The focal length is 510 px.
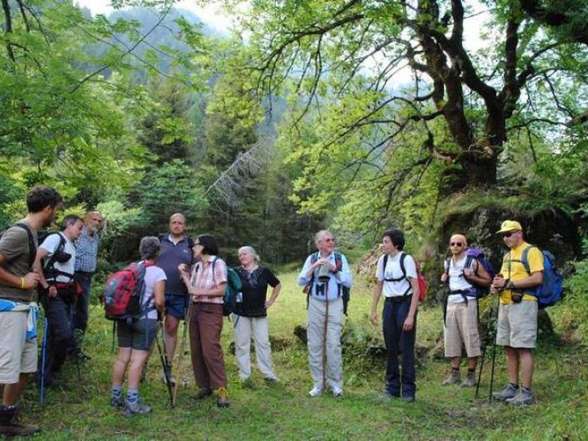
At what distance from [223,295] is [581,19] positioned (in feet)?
21.2

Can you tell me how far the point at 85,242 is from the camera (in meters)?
6.64

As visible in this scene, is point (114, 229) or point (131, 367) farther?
point (114, 229)

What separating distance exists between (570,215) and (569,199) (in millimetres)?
319

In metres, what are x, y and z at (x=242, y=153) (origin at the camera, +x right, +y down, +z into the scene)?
(-2.78, -3.66, 27.47)

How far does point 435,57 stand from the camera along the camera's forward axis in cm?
1063

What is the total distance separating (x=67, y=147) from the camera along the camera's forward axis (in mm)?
6763

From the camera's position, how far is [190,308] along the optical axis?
5.83m

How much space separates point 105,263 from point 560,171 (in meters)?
12.2

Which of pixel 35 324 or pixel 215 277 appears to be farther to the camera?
pixel 215 277

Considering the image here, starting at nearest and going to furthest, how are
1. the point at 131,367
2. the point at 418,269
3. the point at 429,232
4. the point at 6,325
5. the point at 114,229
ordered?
1. the point at 6,325
2. the point at 131,367
3. the point at 418,269
4. the point at 429,232
5. the point at 114,229

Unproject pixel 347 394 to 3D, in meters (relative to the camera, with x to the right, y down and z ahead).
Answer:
(0.65, 2.10, 6.13)

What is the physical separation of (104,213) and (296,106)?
34.1 ft

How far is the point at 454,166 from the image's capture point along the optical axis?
11.0m

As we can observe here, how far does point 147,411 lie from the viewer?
5.08 metres

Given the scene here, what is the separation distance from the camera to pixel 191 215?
2404cm

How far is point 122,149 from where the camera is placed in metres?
7.69

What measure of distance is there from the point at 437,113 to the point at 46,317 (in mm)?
9039

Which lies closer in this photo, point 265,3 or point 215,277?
point 215,277

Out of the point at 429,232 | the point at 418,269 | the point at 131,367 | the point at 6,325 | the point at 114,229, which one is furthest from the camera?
the point at 114,229

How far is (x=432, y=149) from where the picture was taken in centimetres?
1139

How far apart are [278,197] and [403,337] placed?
1030 inches

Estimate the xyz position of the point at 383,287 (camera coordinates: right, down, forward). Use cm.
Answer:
(109, 81, 620)
